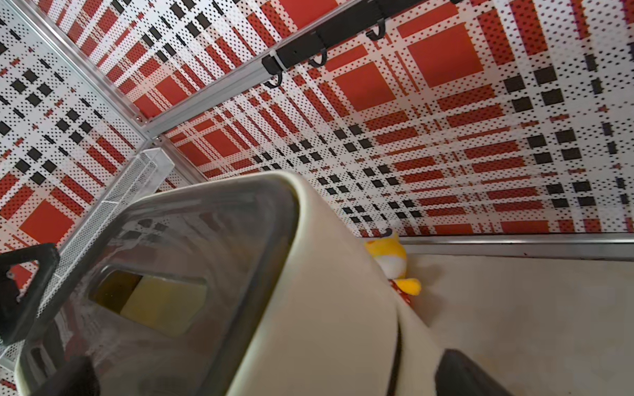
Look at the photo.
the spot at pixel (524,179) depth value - 23.7 inches
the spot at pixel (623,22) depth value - 15.5 inches
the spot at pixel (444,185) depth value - 26.1 inches
